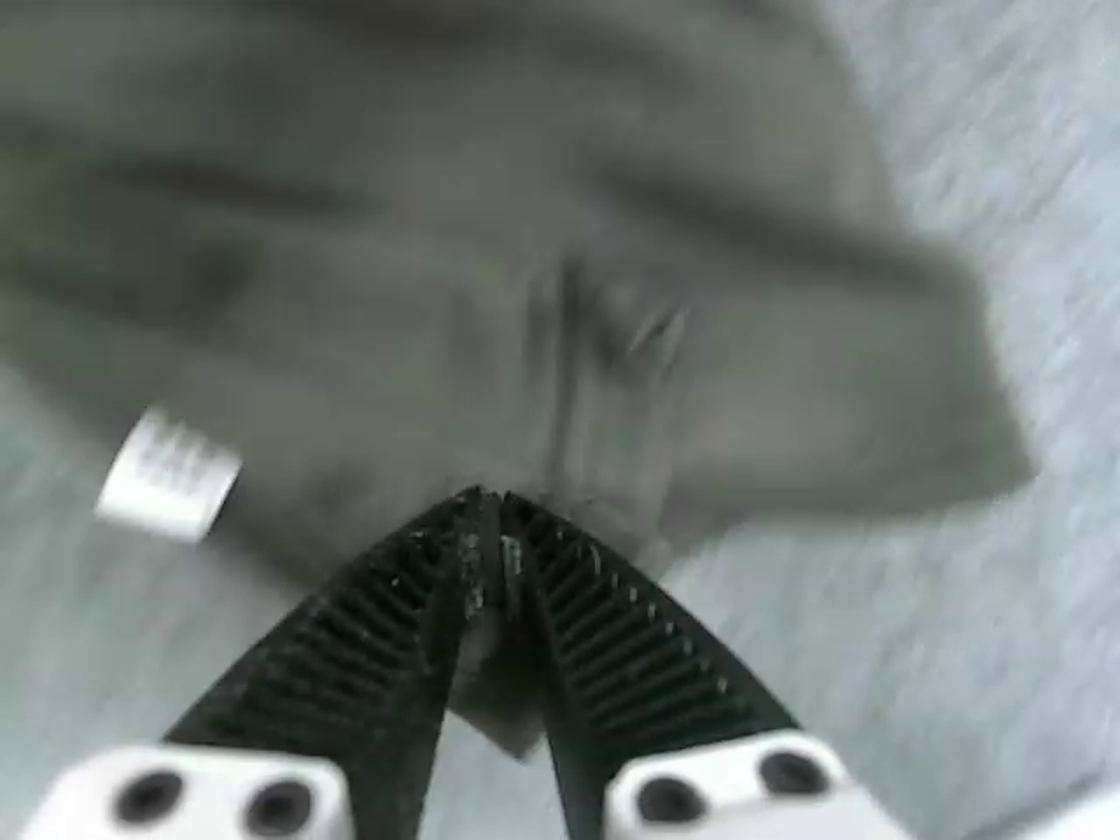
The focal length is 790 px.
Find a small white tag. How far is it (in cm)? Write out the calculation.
Pixel: (168, 475)
Edges: (116, 456), (220, 509)
Span in the image = sqrt((220 - 116)^2 + (509 - 456)^2) = 117 px
Real span ≈ 2.3 cm
Depth = focal length * real span / span in the image = 790 * 2.3 / 117 = 15.5 cm
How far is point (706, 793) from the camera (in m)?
0.074
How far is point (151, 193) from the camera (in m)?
0.143
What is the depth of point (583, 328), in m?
0.153
